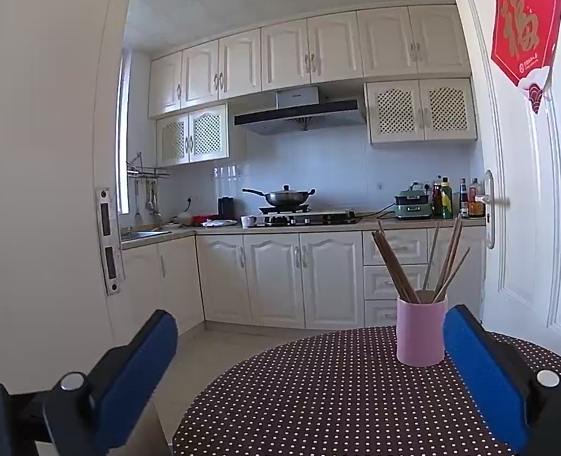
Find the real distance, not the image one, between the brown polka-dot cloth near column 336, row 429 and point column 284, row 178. 235.0 cm.
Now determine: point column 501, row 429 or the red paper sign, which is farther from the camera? The red paper sign.
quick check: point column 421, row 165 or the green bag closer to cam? No green bag visible.
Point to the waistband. Not in the image.
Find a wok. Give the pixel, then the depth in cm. column 287, row 196, 233.8 cm
